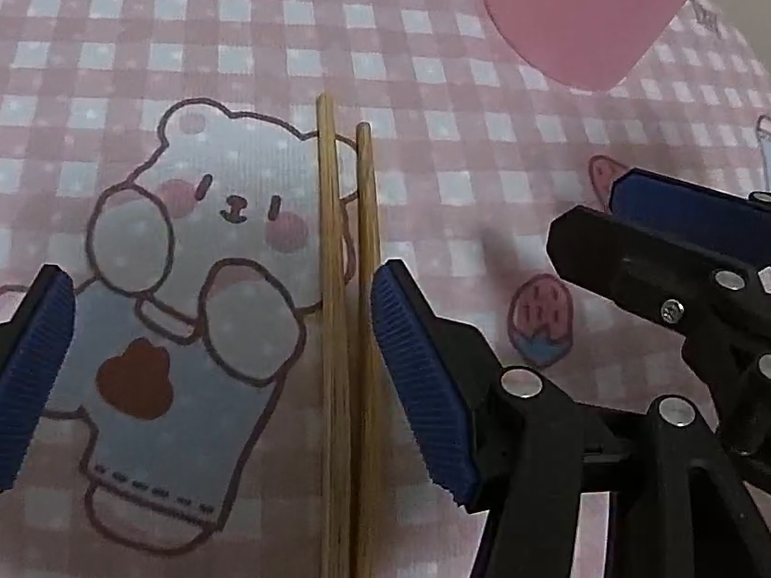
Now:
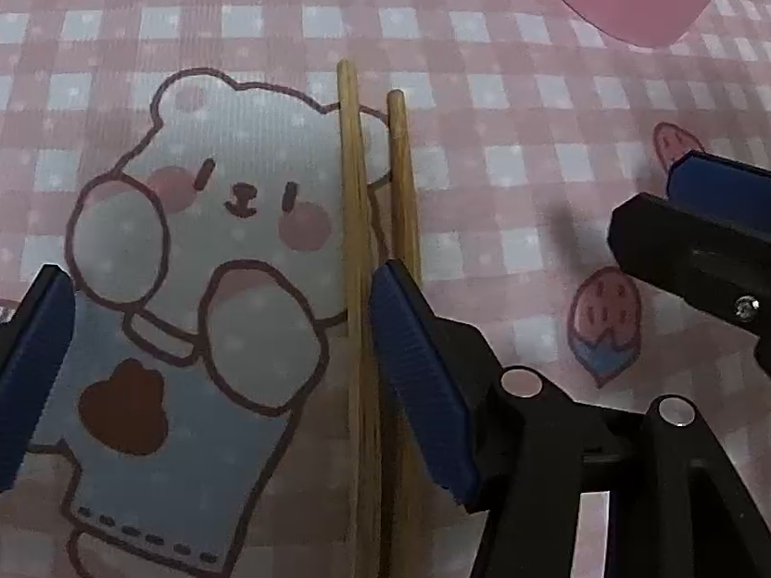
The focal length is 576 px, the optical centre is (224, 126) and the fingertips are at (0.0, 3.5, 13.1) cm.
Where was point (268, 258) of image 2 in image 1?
[256, 257]
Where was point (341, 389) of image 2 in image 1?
[316, 365]
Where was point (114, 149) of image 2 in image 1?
[127, 163]
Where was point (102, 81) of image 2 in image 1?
[116, 106]
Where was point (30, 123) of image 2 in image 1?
[52, 138]
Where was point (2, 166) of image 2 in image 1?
[28, 173]
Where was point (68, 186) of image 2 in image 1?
[87, 193]
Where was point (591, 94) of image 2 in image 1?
[533, 129]
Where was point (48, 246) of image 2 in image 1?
[70, 243]
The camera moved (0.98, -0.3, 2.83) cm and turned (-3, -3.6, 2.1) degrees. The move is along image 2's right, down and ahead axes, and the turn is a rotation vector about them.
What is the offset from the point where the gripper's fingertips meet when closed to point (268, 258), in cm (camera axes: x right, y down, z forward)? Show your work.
Same point in image 1: (256, 257)
Lens distortion: small
With the camera's turn undone = (256, 257) rotated by (3, 3.6, -2.1) degrees = (296, 224)
Disparity in y = 224 - 258 = -34 px
Pixels from centre = 224 - 126 = 98 px
Depth = (focal length · move down - pixels from centre · move ahead) / disparity = (576 · (-0.3) - 98 · 2.83) / (-34) = (-172.8 - 277.34) / (-34) = -450.14 / (-34) = 13.2 cm
Right of the camera = (x - centre x) · depth / focal length = (268 - 224) · 13.2 / 576 = 1.0 cm
Down from the camera = (y - centre y) · depth / focal length = (258 - 126) · 13.2 / 576 = 3.0 cm
Offset = (right, down, depth) - fingertips = (1.0, 3.0, 13.2) - (0.0, 3.5, 13.1) = (1.0, -0.5, 0.1) cm
Between the fingers? yes
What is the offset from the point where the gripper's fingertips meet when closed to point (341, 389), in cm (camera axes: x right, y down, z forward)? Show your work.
Same point in image 1: (316, 365)
Lens distortion: large, but it has little effect on this depth
With the camera's turn undone = (316, 365) rotated by (3, 3.6, -2.1) degrees = (359, 329)
Disparity in y = 329 - 389 = -60 px
Pixels from centre = 329 - 126 = 203 px
Depth = (focal length · move down - pixels from centre · move ahead) / disparity = (576 · (-0.3) - 203 · 2.83) / (-60) = (-172.8 - 574.49) / (-60) = -747.29 / (-60) = 12.5 cm
Right of the camera ≈ 2.8 cm
Down from the camera ≈ 6.2 cm
Offset = (right, down, depth) - fingertips = (2.8, 6.2, 12.5) - (0.0, 3.5, 13.1) = (2.8, 2.7, -0.6) cm
Between the fingers? no
